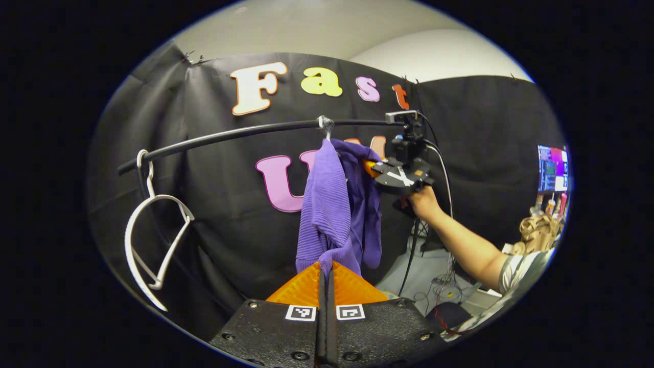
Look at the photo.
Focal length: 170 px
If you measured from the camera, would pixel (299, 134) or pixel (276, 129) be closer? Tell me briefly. Pixel (276, 129) is in front.
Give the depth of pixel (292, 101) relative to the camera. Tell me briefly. It's roughly 606 mm from the lens.
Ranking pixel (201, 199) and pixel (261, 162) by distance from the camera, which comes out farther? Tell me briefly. The more distant is pixel (261, 162).
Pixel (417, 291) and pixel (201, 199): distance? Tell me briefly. Approximately 1466 mm.
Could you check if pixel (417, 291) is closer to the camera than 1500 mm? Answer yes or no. Yes
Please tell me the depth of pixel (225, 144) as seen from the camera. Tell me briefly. It's about 519 mm away.
